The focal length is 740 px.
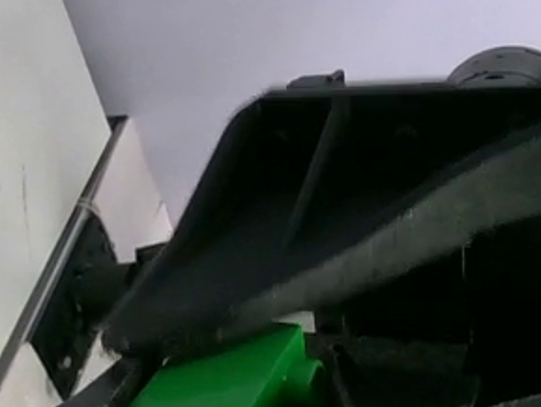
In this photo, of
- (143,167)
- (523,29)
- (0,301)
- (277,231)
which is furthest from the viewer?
(143,167)

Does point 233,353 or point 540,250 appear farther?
point 540,250

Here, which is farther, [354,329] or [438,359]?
[354,329]

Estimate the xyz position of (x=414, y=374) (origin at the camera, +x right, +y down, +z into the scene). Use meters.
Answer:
(0.033, 0.039, 0.167)

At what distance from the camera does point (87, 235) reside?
74.5 cm

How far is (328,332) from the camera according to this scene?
0.625 ft

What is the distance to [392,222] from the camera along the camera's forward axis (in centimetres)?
13.2

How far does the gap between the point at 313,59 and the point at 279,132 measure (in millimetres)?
701

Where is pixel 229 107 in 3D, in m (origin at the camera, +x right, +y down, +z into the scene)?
(-0.050, -0.114, 0.903)

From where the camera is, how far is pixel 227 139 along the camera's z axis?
0.539 ft

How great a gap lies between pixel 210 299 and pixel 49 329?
0.554 meters

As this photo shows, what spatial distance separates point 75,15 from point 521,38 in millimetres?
500

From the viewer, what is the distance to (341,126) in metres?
0.164

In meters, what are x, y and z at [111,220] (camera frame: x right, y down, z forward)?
(-0.177, 0.020, 0.817)

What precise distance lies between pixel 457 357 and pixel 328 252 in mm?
59

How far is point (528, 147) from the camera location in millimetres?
138

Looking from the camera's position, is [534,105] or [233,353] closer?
[233,353]

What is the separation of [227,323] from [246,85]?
780 millimetres

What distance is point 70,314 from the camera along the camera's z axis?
0.680 meters

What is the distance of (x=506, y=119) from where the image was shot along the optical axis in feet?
0.512

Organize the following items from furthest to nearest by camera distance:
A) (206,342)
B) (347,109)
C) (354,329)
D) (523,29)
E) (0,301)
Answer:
(523,29) > (0,301) > (354,329) > (347,109) > (206,342)

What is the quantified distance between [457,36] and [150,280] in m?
0.762

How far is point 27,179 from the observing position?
0.663 meters
